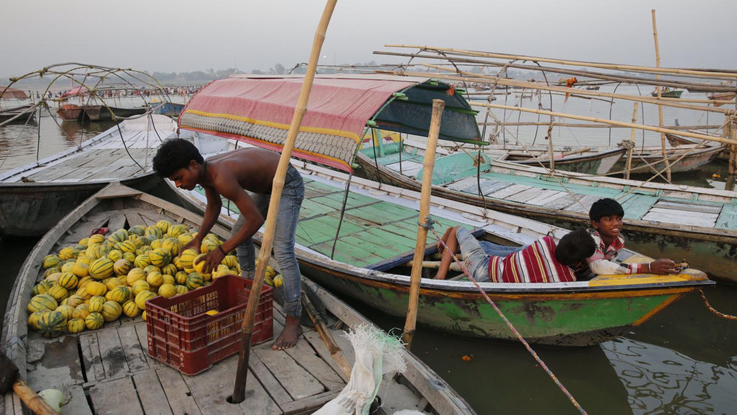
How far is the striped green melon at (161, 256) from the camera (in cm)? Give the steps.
Edges: (148, 256), (172, 256)
Real span ≈ 19.8 cm
Apparent span = 172 − 148 = 24 px
Focal length ≈ 490 px
Distance = focal length × real span / apparent span = 490 × 19.8 / 24 = 404.2 cm
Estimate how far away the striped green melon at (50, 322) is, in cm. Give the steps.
Edges: (37, 324), (67, 324)
Real span ≈ 20.9 cm
Apparent span = 67 − 37 = 30 px
Distance = focal length × real span / apparent span = 490 × 20.9 / 30 = 341.4 cm
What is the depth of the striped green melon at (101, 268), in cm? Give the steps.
Edges: (89, 268), (113, 268)
Real span ≈ 20.0 cm
Apparent span = 113 − 89 = 24 px
Distance = focal length × real span / apparent span = 490 × 20.0 / 24 = 408.3 cm
